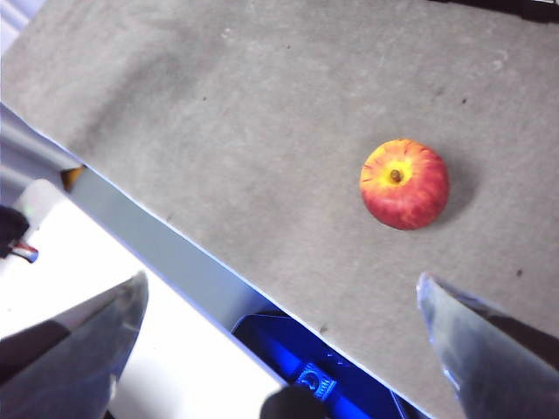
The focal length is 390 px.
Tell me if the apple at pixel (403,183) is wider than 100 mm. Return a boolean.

false

